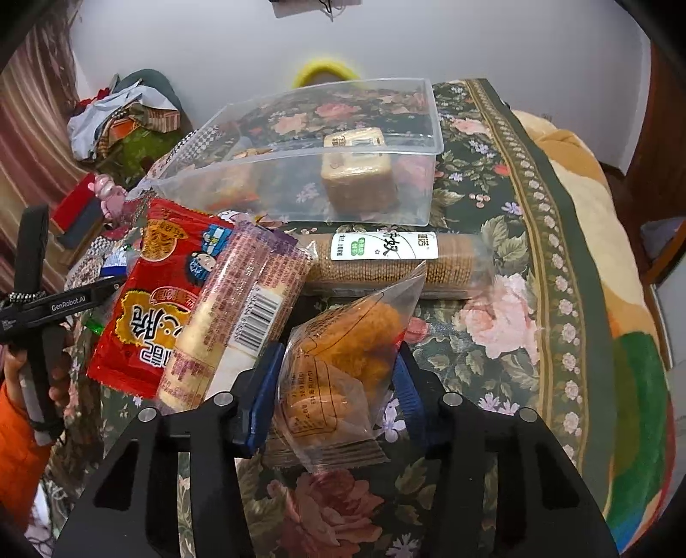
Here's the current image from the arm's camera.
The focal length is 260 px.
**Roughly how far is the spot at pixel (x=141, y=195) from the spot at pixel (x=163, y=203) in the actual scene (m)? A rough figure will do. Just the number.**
0.91

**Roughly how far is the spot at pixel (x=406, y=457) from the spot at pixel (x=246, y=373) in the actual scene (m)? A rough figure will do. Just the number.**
0.08

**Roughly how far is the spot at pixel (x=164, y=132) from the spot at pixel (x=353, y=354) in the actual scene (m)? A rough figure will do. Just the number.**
1.68

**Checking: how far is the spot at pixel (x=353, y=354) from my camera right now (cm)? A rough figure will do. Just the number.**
10

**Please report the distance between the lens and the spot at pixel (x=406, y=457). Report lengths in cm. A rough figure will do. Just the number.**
10

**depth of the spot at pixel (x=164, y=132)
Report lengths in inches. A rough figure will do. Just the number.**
44

